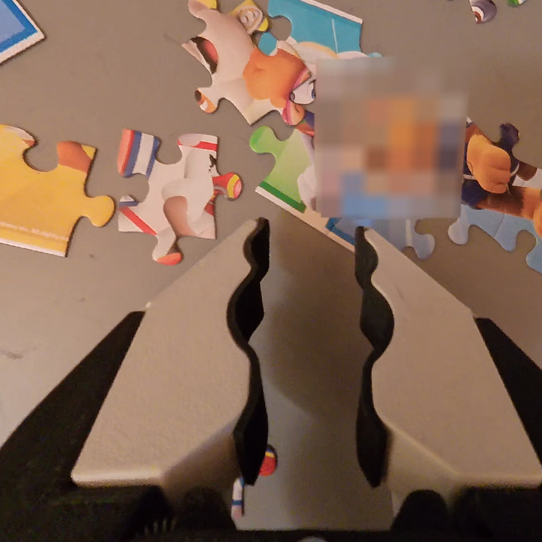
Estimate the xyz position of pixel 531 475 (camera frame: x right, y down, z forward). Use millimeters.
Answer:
(39, 31, 59)

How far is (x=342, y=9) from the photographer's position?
0.175m

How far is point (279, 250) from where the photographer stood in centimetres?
16.9

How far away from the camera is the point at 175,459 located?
6.7 centimetres

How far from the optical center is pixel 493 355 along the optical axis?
8.0cm

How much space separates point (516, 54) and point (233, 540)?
8.59 inches

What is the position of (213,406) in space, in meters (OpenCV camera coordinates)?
(-0.009, 0.023, 0.075)

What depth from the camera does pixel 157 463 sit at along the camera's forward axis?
6.7cm

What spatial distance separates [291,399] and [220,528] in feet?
0.366

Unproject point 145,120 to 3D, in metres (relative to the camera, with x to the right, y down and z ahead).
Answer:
(-0.044, -0.055, 0.165)

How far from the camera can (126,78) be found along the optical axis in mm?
165

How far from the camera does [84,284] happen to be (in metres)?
0.161

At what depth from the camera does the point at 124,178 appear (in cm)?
16.4

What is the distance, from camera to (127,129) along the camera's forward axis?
16.5cm
